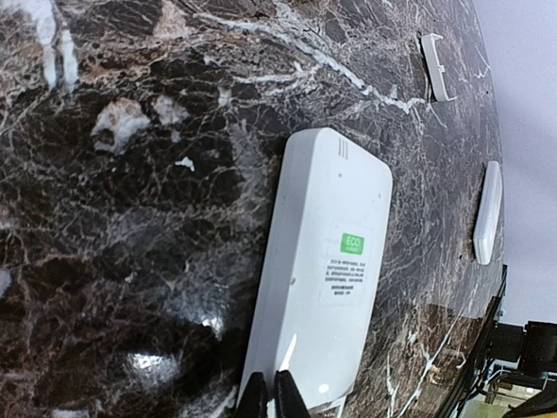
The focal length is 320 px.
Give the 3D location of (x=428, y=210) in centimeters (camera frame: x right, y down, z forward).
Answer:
(10.6, 0.1, 21.3)

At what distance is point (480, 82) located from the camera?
14.68 inches

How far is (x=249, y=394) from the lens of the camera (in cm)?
7.5

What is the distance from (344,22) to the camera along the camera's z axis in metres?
0.143

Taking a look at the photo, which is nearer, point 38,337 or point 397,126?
point 38,337

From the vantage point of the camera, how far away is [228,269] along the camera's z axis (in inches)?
3.97

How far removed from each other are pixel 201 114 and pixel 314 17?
0.078 meters

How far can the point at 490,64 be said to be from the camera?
459mm

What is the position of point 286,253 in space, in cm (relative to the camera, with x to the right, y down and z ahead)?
(0.2, 1.3, 9.7)

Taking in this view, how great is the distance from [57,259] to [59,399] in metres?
0.040

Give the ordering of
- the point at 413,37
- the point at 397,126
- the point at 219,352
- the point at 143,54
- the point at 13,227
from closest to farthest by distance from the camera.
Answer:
the point at 13,227 < the point at 143,54 < the point at 219,352 < the point at 397,126 < the point at 413,37

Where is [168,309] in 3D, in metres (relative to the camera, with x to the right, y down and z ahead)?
(-0.032, 0.029, 0.087)

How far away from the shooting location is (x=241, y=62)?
10.2cm

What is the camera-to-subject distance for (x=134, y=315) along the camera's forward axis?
0.079m

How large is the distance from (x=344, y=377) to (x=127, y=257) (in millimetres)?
97

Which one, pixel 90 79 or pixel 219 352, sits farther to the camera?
pixel 219 352

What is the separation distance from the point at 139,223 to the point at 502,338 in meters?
0.560

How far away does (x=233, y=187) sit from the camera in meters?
0.102

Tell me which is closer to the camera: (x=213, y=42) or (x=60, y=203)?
(x=60, y=203)

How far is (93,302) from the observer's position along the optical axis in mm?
72

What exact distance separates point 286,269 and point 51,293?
0.066 metres

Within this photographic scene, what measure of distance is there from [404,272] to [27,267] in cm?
19.1

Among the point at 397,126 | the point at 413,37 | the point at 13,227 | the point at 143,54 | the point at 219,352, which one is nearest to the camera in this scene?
the point at 13,227
